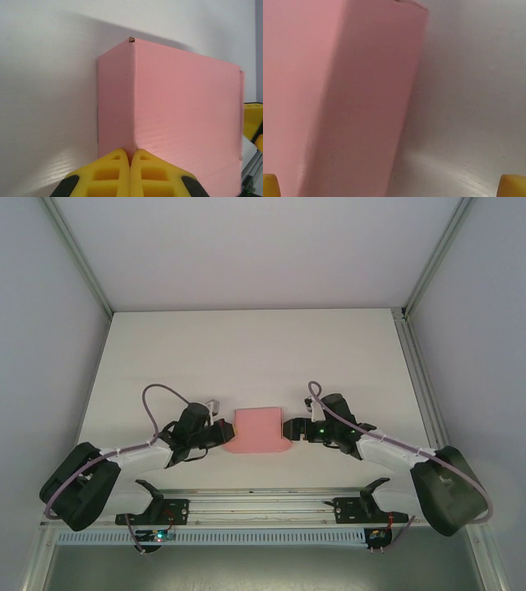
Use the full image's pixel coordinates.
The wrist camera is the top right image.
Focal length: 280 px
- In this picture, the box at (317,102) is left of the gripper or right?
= left
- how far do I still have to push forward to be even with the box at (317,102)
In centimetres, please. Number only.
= 1.7
